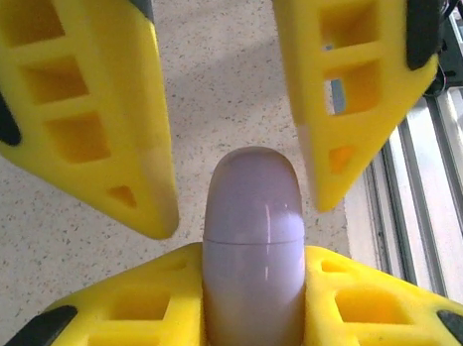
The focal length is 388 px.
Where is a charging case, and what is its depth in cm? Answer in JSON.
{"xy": [252, 277], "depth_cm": 6.5}
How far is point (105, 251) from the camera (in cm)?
31.1
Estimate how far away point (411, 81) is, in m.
0.07
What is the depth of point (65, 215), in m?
0.33
